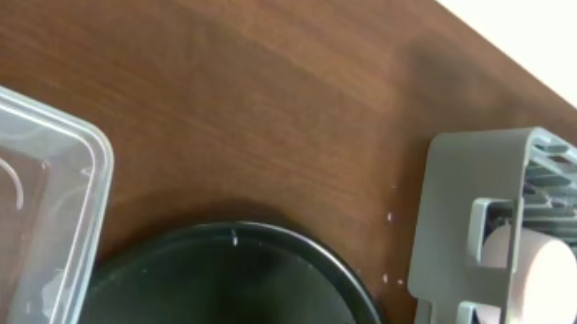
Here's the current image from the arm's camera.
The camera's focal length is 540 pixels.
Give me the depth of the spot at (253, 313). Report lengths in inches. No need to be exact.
17 inches
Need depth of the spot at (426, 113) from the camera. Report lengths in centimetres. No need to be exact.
58 centimetres
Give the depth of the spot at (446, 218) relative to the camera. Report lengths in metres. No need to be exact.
0.53 metres
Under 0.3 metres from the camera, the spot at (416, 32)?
no
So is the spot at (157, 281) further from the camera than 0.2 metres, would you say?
yes
